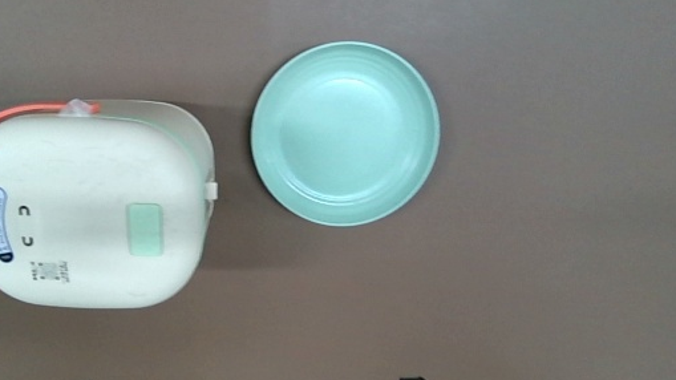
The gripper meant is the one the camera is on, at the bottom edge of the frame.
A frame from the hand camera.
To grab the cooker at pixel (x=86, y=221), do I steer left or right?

left

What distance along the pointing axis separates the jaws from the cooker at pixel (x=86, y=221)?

24.6 centimeters

